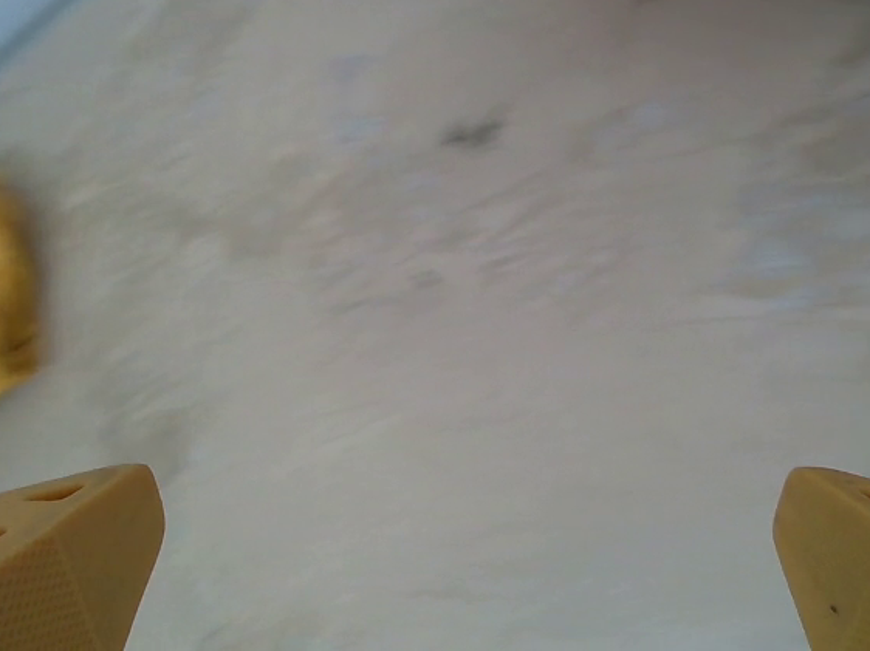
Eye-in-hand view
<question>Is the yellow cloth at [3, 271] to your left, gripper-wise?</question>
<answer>yes</answer>
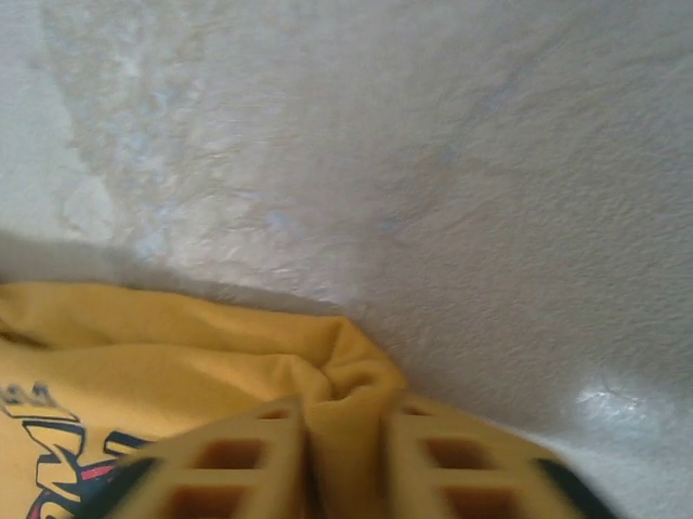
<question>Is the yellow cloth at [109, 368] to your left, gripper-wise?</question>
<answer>yes</answer>
